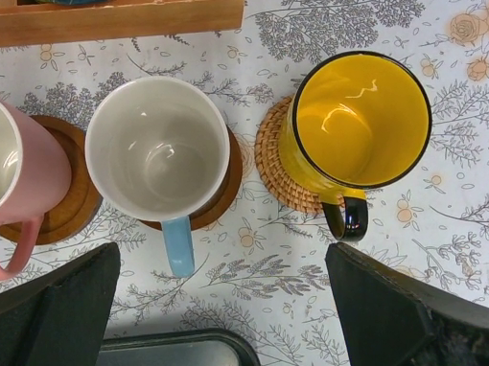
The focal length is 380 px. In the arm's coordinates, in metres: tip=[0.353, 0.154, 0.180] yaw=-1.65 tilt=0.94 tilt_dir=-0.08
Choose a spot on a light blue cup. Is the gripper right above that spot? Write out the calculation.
Light blue cup: pixel (156, 139)
Spot straight below the gripper: (225, 240)
Error right in the image ≈ -0.055 m
Error up in the image ≈ 0.082 m
Image right, in the arm's axes = (cos(yaw), sin(yaw)) = (cos(-1.65), sin(-1.65)) = (-0.079, -0.997)
Image up, in the arm's axes = (-sin(yaw), cos(yaw)) = (0.997, -0.079)
Move = error right · image right + error up · image up = -0.055 · (-0.079, -0.997) + 0.082 · (0.997, -0.079) = (0.086, 0.048) m
Goal = tip + move = (0.353, 0.154) + (0.086, 0.048) = (0.439, 0.202) m
Length of the move = √(0.086² + 0.048²) = 0.098 m
Lined up (within 0.02 m)? 0.098 ≥ 0.02, so no
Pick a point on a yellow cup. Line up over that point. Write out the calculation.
Yellow cup: pixel (359, 124)
Spot straight below the gripper: (225, 240)
Error right in the image ≈ 0.112 m
Error up in the image ≈ 0.097 m
Image right, in the arm's axes = (cos(yaw), sin(yaw)) = (cos(-1.65), sin(-1.65)) = (-0.079, -0.997)
Image up, in the arm's axes = (-sin(yaw), cos(yaw)) = (0.997, -0.079)
Move = error right · image right + error up · image up = 0.112 · (-0.079, -0.997) + 0.097 · (0.997, -0.079) = (0.088, -0.119) m
Goal = tip + move = (0.353, 0.154) + (0.088, -0.119) = (0.441, 0.035) m
Length of the move = √(0.088² + (-0.119)²) = 0.148 m
Lined up to begin with (within 0.02 m)? 0.148 ≥ 0.02, so no
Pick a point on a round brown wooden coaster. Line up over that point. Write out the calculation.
Round brown wooden coaster: pixel (66, 219)
Spot straight below the gripper: (225, 240)
Error right in the image ≈ -0.131 m
Error up in the image ≈ 0.018 m
Image right, in the arm's axes = (cos(yaw), sin(yaw)) = (cos(-1.65), sin(-1.65)) = (-0.079, -0.997)
Image up, in the arm's axes = (-sin(yaw), cos(yaw)) = (0.997, -0.079)
Move = error right · image right + error up · image up = -0.131 · (-0.079, -0.997) + 0.018 · (0.997, -0.079) = (0.028, 0.129) m
Goal = tip + move = (0.353, 0.154) + (0.028, 0.129) = (0.381, 0.283) m
Length of the move = √(0.028² + 0.129²) = 0.132 m
Lined up to begin with (within 0.02 m)? 0.132 ≥ 0.02, so no
